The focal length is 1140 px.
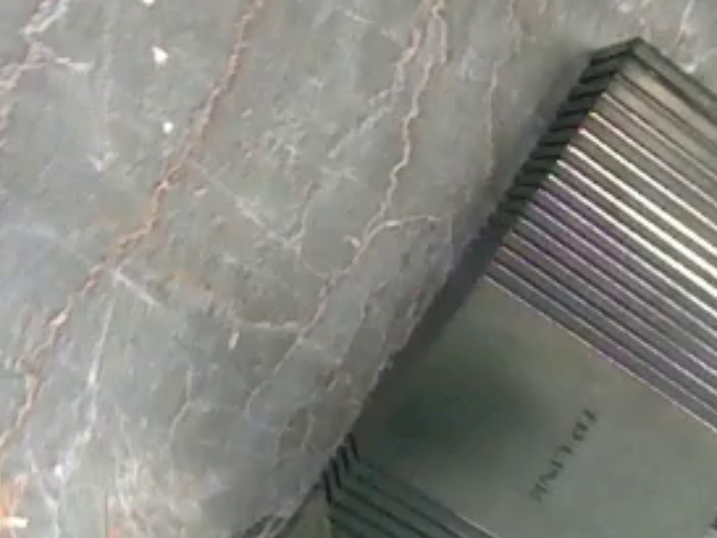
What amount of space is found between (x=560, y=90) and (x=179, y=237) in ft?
0.258

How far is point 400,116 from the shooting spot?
0.226 metres

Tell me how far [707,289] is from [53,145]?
0.401 feet

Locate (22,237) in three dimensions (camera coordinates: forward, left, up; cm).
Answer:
(22.4, 5.9, 0.5)

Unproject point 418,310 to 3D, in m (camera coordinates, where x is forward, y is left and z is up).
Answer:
(0.228, -0.013, -0.009)

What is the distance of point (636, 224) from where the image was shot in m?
0.203

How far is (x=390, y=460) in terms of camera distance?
0.205 metres

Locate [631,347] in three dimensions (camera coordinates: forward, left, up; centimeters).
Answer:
(20.4, -5.0, -1.4)

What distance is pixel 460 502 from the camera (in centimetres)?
20.5

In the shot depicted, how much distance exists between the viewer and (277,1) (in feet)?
0.734

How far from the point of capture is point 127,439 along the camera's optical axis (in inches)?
8.96

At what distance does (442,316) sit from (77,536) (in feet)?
0.272

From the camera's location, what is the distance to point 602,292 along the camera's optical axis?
204mm

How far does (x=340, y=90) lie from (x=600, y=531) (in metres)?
0.097

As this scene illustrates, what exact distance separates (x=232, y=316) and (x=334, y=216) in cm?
2.7

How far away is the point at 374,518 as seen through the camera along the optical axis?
0.205 metres

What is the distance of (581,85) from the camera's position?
218 millimetres
